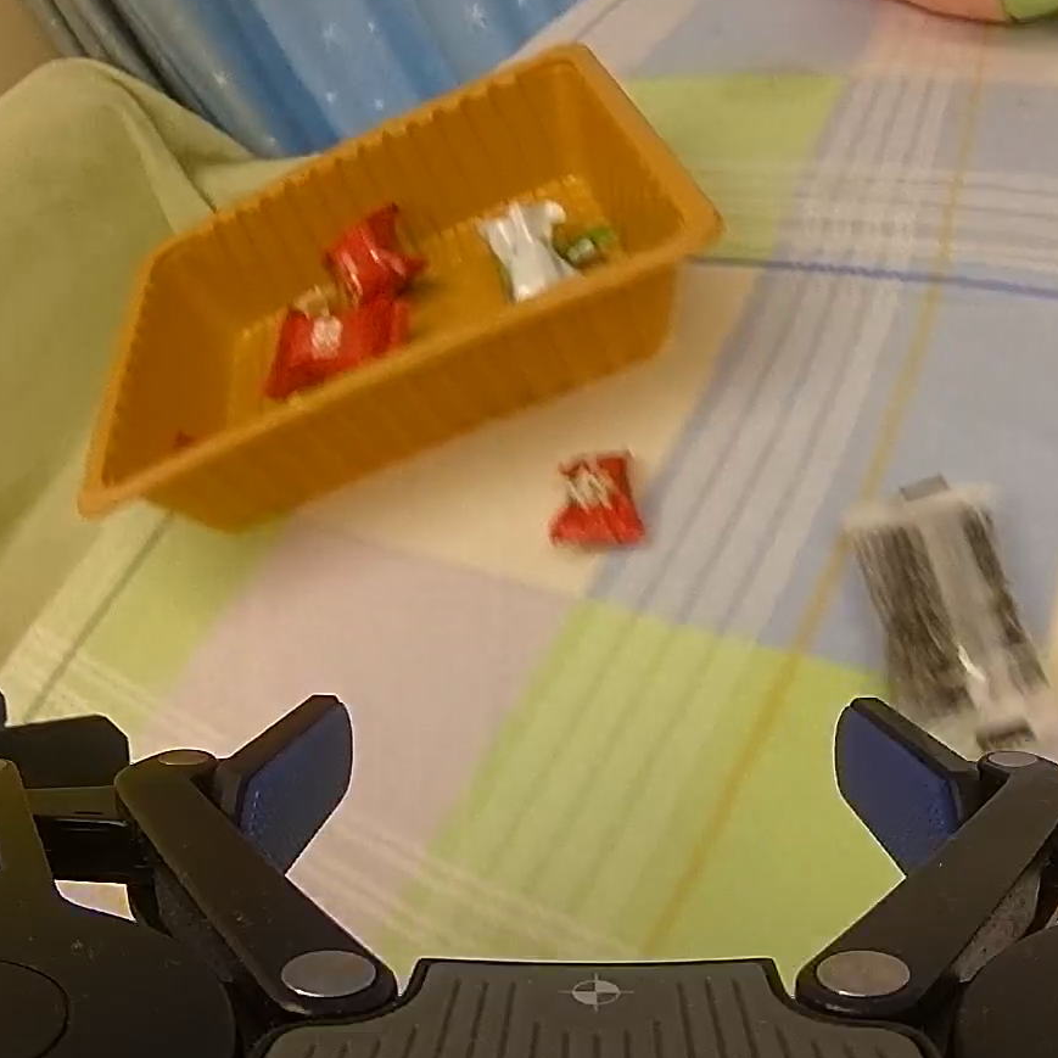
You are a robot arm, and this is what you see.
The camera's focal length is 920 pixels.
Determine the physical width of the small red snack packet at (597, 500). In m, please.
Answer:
0.027 meters
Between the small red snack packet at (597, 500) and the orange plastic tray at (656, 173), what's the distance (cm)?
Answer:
13.2 centimeters
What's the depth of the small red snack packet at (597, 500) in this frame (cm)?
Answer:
30.9 centimeters
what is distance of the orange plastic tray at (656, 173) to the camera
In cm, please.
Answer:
33.9 centimeters
